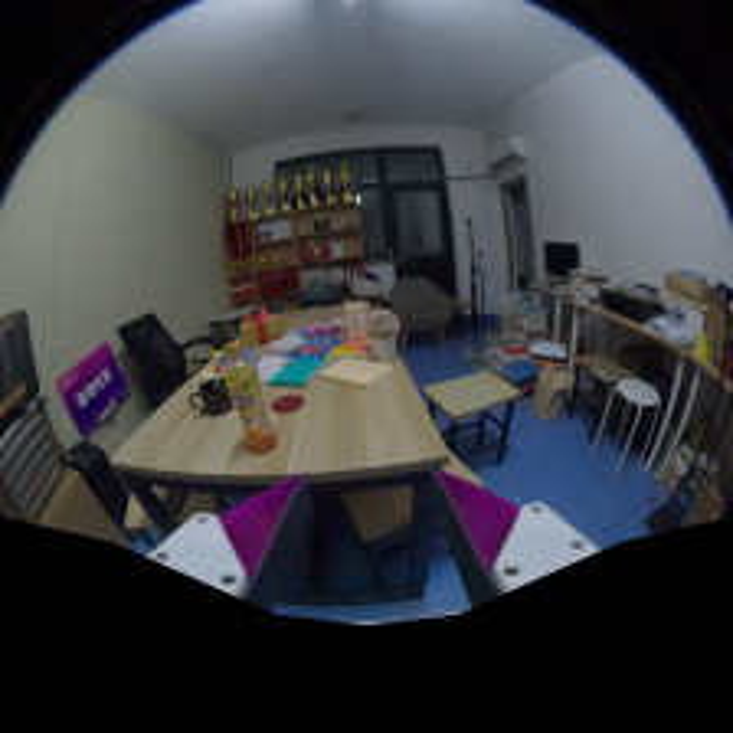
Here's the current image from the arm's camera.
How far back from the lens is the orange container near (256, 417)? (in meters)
about 0.510 metres
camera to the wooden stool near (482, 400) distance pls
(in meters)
about 1.216 metres
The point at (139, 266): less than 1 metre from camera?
no
